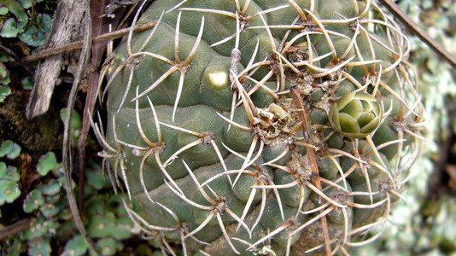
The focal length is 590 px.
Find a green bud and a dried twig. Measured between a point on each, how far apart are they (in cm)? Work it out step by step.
Green bud: at (355, 115), depth ≈ 13.3 cm
Dried twig: at (63, 28), depth ≈ 16.6 cm
Difference in the image plane ≈ 8.0 cm
Depth difference = 16.6 - 13.3 = 3.3 cm
Straight-line distance = √(difference in the image plane² + depth difference²) = √(8.0² + 3.3²) = 8.7 cm
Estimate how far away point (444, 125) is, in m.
0.228
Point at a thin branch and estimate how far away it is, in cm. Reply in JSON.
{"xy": [73, 97], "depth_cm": 15.9}
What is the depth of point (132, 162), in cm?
14.8
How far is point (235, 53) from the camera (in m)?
0.138
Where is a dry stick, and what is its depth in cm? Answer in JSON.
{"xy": [315, 183], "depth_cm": 14.1}
